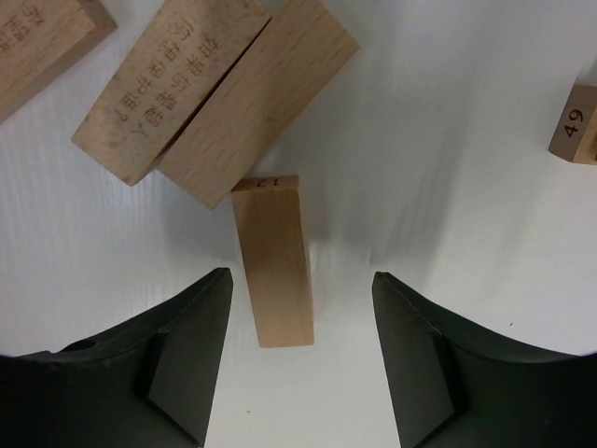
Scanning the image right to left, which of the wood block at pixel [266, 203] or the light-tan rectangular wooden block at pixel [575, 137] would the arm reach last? the wood block
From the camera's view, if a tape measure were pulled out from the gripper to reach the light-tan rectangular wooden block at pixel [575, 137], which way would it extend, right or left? right
